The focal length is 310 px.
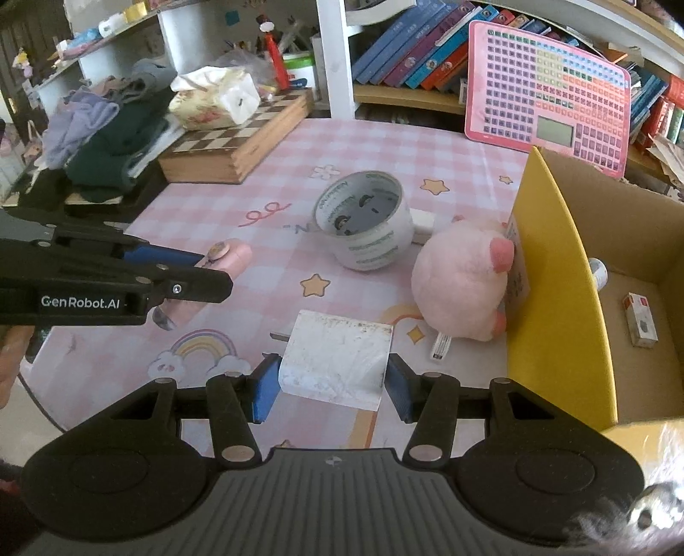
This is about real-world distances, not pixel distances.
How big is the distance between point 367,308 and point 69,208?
2.021 feet

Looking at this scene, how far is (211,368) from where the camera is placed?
24.1 cm

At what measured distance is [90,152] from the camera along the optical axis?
42.6 centimetres

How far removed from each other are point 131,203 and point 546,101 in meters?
0.68

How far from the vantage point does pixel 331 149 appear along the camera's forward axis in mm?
444

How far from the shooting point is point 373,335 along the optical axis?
147mm

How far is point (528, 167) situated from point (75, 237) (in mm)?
318

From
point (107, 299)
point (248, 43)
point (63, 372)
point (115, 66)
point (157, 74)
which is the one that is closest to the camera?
point (107, 299)

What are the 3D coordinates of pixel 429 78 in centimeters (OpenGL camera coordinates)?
(18.3, 38.3, -48.2)

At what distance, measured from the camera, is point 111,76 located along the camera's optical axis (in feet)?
1.76

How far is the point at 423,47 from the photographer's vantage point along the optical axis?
0.44m

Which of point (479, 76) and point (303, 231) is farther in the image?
point (479, 76)

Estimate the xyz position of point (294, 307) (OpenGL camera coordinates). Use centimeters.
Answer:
(-3.1, -1.9, -27.2)

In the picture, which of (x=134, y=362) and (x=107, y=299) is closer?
(x=107, y=299)

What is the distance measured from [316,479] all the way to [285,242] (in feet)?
0.95

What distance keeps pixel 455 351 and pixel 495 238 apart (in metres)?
0.09

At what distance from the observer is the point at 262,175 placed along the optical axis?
415 mm

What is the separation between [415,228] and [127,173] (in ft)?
1.40

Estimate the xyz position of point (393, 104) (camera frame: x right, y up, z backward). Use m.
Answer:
(0.113, 0.321, -0.498)

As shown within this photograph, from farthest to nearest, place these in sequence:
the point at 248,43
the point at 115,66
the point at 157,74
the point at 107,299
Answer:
the point at 115,66 > the point at 248,43 > the point at 157,74 > the point at 107,299

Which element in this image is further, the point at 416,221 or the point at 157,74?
the point at 157,74

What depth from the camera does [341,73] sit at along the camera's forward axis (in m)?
0.45

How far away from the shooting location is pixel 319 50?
488 millimetres
